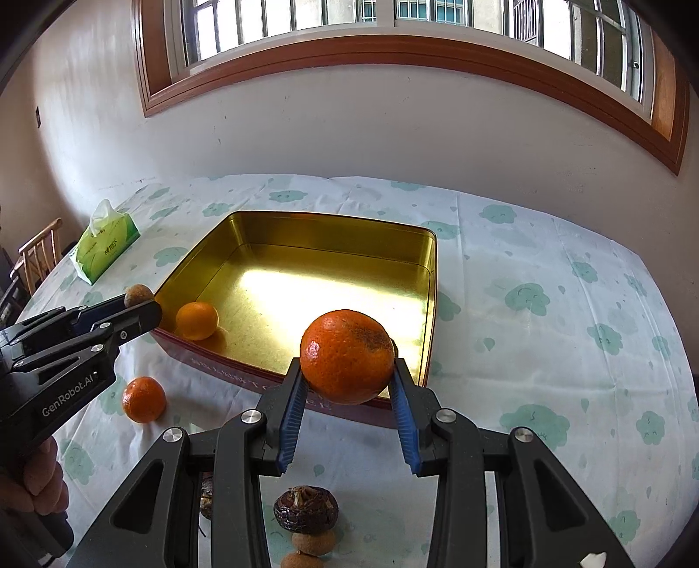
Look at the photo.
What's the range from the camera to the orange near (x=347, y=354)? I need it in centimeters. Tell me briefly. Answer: That's 9.8 cm.
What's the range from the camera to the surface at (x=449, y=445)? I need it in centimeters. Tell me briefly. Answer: That's 6.4 cm.
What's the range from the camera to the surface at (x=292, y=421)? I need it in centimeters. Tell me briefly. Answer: That's 8.1 cm.
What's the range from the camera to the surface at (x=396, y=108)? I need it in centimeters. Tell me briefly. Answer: That's 43.4 cm.
